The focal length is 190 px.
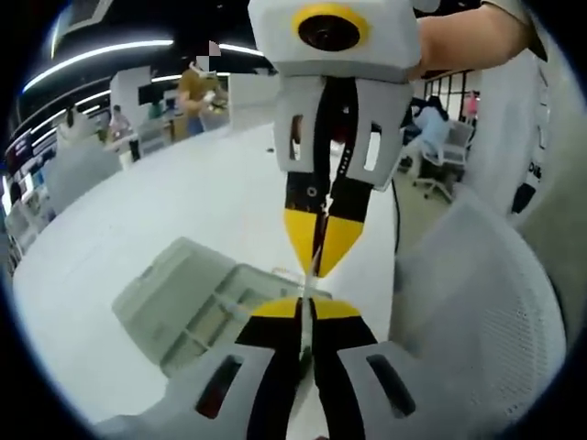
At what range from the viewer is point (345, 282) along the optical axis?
0.255 metres

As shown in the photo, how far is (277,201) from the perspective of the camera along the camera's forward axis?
1.391ft

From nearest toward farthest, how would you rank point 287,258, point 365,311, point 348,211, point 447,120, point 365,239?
point 348,211 < point 365,311 < point 287,258 < point 365,239 < point 447,120

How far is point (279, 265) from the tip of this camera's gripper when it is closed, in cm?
16.0

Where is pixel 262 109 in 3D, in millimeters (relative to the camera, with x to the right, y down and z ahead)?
(-278, -743, 1228)

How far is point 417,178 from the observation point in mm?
2553

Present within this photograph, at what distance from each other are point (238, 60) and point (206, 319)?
508.6 centimetres

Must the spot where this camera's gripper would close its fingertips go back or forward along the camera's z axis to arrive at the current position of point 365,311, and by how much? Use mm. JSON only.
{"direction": "forward", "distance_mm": 93}

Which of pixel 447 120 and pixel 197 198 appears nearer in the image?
pixel 197 198

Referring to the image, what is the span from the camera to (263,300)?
226mm

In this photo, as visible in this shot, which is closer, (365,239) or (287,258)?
(287,258)

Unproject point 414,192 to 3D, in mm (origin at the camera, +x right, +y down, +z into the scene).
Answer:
(1523, -285, 2326)

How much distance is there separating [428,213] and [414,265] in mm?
2165

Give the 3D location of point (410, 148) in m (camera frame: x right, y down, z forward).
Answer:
(1.691, -1.013, 2.581)

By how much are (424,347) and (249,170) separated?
58.8cm

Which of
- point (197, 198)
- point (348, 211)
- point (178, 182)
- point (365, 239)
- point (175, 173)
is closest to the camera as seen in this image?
point (348, 211)

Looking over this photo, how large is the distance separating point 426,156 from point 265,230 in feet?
9.134

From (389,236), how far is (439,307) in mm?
183

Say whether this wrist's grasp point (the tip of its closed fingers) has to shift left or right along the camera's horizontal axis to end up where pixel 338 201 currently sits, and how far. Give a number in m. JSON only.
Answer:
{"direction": "right", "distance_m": 0.023}

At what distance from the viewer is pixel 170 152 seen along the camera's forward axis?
0.814m

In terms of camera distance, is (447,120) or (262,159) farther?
(447,120)

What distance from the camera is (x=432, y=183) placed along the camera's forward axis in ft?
8.036

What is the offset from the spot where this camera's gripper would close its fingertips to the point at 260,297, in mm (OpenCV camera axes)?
(-51, 56, 105)

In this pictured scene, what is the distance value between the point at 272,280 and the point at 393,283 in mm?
176

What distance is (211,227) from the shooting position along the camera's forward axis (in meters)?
0.340

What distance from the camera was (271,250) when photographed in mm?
302

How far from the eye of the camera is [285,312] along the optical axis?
87 mm
